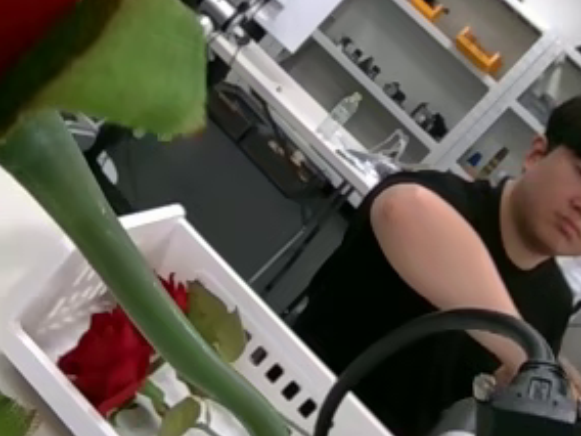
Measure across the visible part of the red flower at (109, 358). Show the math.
Physical size ~ 6.7 cm
Endpoints: (84, 333), (139, 388)
Apparent size = sqrt((139 - 84)**2 + (388 - 333)**2) = 78 px
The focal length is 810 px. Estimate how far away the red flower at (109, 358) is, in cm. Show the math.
Distance = focal length * physical size / apparent size = 810 * 6.7 / 78 = 69.6 cm
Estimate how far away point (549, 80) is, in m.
5.669
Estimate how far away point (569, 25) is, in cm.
580.1
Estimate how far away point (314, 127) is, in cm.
294.6
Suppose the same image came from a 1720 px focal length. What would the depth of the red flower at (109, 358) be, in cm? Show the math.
Distance = focal length * physical size / apparent size = 1720 * 6.7 / 78 = 147.7 cm
